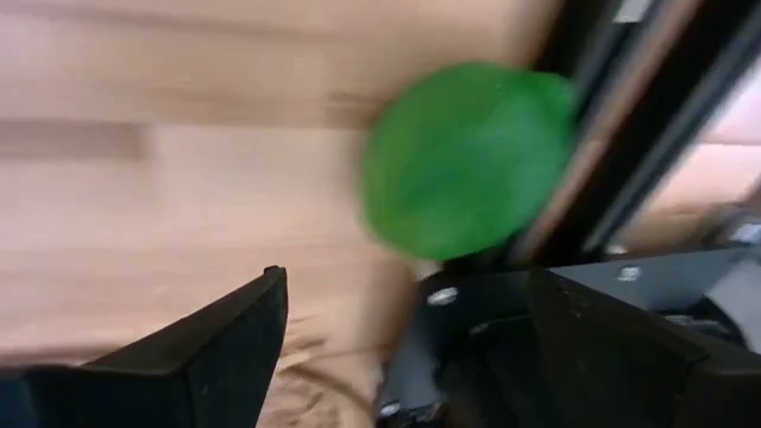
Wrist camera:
How far forward along the gripper's axis does the green fruit seen at (470, 161) sit relative to the gripper's fingertips? In millimetres, please.
Answer:
6mm
Gripper needs to face the green fruit seen at (470, 161). What's the shift across and up/down? In millimetres, please.
Answer:
right 14mm; up 34mm
